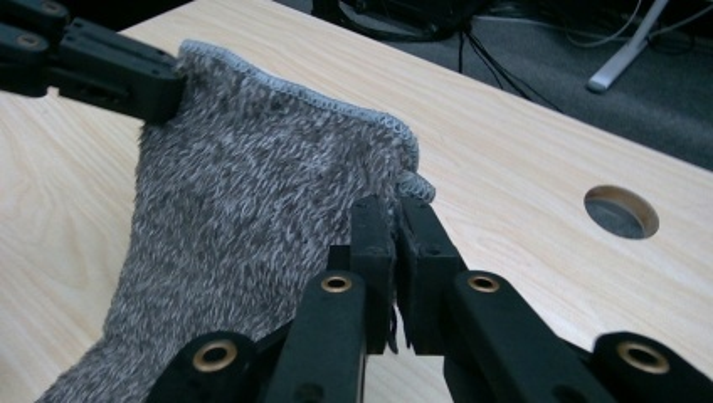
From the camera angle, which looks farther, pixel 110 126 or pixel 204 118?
pixel 110 126

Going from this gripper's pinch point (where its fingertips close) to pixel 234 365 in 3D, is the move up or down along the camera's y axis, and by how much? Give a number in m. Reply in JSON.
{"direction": "down", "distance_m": 0.019}

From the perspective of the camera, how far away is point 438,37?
1.604m

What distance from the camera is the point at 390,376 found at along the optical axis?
0.198 meters

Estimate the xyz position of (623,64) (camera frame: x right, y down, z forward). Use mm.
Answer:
(1044, -535, 1417)

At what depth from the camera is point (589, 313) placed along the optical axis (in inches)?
8.60

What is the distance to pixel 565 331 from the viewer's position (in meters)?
0.212

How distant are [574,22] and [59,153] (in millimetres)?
1934

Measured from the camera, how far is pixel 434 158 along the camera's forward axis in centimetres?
30.1

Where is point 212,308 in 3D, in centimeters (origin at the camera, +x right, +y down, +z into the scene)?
(-5.1, 3.8, 13.0)

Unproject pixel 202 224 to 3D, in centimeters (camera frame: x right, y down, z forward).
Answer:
(-5.4, 0.8, 12.9)

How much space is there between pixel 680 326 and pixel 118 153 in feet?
1.381

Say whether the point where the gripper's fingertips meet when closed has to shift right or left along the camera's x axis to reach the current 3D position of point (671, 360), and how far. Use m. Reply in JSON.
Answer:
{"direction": "right", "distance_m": 0.039}

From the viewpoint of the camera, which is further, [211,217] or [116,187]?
[116,187]

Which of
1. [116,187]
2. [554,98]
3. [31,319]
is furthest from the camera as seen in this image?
[554,98]

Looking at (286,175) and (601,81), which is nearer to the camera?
(286,175)

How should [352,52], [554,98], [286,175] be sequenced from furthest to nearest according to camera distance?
[554,98]
[352,52]
[286,175]

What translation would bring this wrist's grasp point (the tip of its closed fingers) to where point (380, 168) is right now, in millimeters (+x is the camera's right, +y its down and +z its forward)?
(-2, -15, -13)

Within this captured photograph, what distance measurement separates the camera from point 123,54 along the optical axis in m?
0.137

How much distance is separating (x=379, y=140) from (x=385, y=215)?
0.022 metres

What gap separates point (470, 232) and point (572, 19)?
5.982 ft

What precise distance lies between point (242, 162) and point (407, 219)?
65 millimetres

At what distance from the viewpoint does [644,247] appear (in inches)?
9.70

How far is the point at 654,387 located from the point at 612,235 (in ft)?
0.804

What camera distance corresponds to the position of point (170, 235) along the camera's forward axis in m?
0.141

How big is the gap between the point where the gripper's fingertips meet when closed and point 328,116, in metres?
0.037

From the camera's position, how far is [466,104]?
1.130 ft
